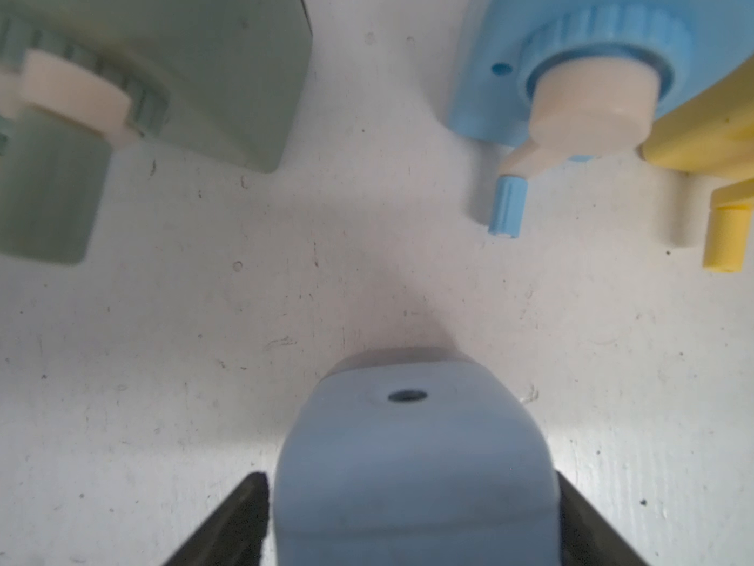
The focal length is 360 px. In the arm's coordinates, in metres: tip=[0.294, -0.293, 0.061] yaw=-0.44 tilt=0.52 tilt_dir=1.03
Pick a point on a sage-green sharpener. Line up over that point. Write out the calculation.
Sage-green sharpener: pixel (116, 11)
Going straight down, the gripper lands at: (379, 417)
Error right in the image ≈ -0.047 m
Error up in the image ≈ 0.090 m
Image right, in the arm's axes = (cos(yaw), sin(yaw)) = (cos(-0.44), sin(-0.44)) = (0.905, -0.426)
Image up, in the arm's axes = (-sin(yaw), cos(yaw)) = (0.426, 0.905)
Move = error right * image right + error up * image up = -0.047 * (0.905, -0.426) + 0.090 * (0.426, 0.905) = (-0.004, 0.101) m
Goal = tip + move = (0.294, -0.293) + (-0.004, 0.101) = (0.290, -0.192) m
Length of the move = sqrt((-0.004)^2 + 0.101^2) = 0.101 m
Lined up before moving (within 0.02 m)? 0.101 >= 0.02, so no
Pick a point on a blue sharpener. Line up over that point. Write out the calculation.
Blue sharpener: pixel (620, 11)
Going straight down, the gripper lands at: (379, 417)
Error right in the image ≈ 0.043 m
Error up in the image ≈ 0.097 m
Image right, in the arm's axes = (cos(yaw), sin(yaw)) = (cos(-0.44), sin(-0.44)) = (0.905, -0.426)
Image up, in the arm's axes = (-sin(yaw), cos(yaw)) = (0.426, 0.905)
Move = error right * image right + error up * image up = 0.043 * (0.905, -0.426) + 0.097 * (0.426, 0.905) = (0.080, 0.069) m
Goal = tip + move = (0.294, -0.293) + (0.080, 0.069) = (0.374, -0.224) m
Length of the move = sqrt(0.080^2 + 0.069^2) = 0.106 m
Lined up before moving (within 0.02 m)? 0.106 >= 0.02, so no
